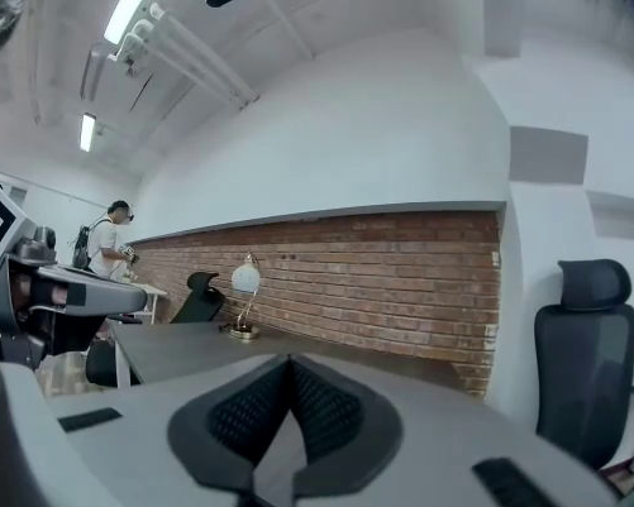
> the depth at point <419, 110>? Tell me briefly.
815 millimetres or so.
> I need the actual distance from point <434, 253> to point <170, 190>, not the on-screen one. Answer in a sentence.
It's about 2823 millimetres.
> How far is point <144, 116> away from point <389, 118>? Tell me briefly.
approx 3235 millimetres
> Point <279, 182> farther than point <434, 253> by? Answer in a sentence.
It's 312 millimetres deeper.
